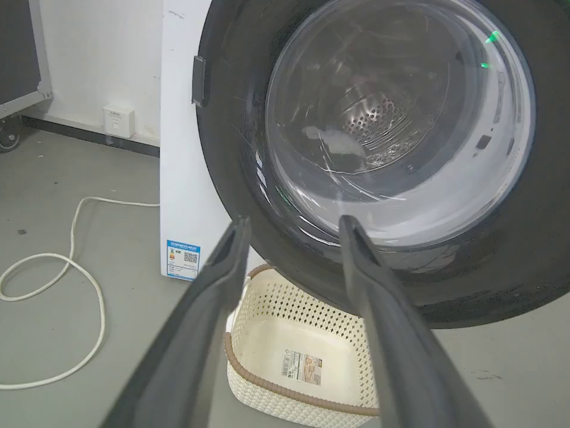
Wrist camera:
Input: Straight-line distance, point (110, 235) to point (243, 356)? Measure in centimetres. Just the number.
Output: 47.3
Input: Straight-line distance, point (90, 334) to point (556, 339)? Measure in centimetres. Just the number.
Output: 121.4
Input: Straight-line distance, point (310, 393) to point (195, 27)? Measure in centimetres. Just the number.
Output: 63.9
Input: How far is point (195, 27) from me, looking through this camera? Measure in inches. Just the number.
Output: 14.7
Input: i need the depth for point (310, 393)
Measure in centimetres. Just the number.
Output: 56.1
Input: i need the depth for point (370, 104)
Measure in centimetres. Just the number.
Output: 44.5
